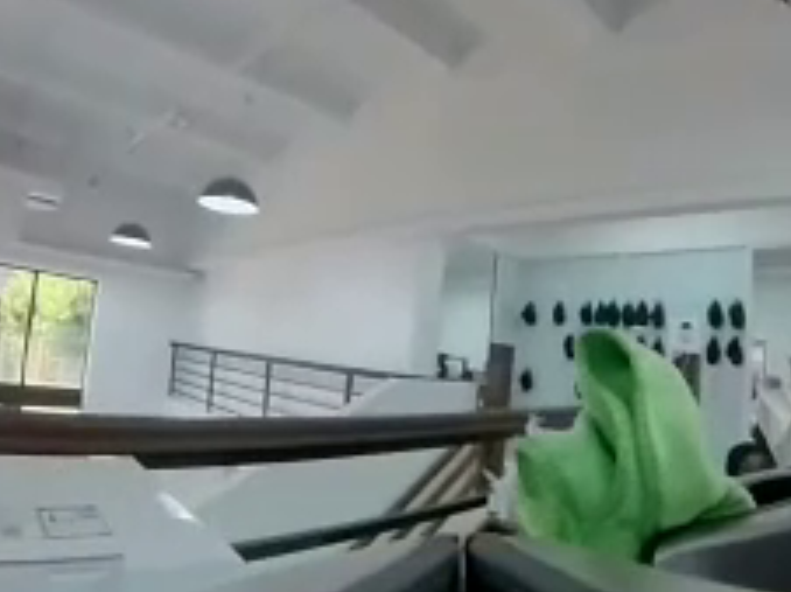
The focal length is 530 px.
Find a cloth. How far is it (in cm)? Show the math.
Pixel: (607, 485)
Opposite edges: (516, 508), (693, 407)
Apparent size = sqrt((693 - 516)**2 + (508 - 407)**2) = 204 px
Real size ~ 6.6 cm
Depth = focal length * real size / apparent size = 530 * 6.6 / 204 = 17.1 cm
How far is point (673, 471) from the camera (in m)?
0.154
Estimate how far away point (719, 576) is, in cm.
14.5
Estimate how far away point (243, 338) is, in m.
5.749
